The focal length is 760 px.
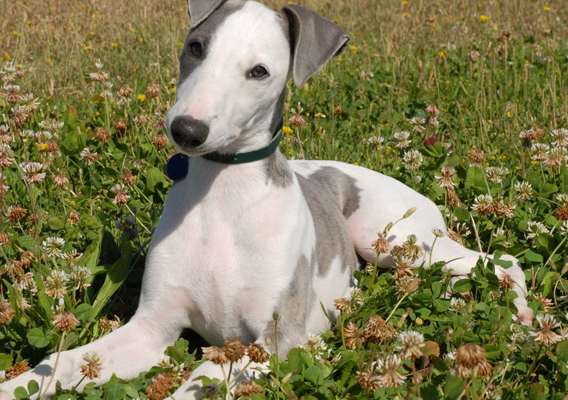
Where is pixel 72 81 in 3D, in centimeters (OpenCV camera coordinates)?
(-196, -110, 695)

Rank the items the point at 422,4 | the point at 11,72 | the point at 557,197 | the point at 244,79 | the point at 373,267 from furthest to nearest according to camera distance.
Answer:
1. the point at 422,4
2. the point at 11,72
3. the point at 557,197
4. the point at 373,267
5. the point at 244,79

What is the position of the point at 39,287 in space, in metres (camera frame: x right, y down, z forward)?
(-1.11, 0.40, 3.39)

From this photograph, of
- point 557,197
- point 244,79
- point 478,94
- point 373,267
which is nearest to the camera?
point 244,79

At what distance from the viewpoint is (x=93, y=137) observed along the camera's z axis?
5444 mm

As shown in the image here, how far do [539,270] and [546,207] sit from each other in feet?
2.50

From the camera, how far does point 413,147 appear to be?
5906mm

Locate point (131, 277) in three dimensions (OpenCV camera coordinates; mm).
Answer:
(-869, 442, 4288)

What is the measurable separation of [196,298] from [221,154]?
67cm

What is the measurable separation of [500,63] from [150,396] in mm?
6163

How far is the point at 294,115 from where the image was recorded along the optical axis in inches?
226

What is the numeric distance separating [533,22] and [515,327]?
6929mm

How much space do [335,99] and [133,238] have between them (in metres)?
2.91

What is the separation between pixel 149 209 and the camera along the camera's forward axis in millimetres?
4752

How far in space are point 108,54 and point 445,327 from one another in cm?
518

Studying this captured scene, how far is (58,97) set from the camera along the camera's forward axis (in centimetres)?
645

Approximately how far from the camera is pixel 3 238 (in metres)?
3.69

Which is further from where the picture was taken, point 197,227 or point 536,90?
point 536,90

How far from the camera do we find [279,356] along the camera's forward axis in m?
3.39

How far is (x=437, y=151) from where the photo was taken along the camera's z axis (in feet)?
18.0

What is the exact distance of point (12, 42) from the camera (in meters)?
8.08

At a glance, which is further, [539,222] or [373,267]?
[539,222]

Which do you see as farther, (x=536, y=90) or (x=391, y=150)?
(x=536, y=90)
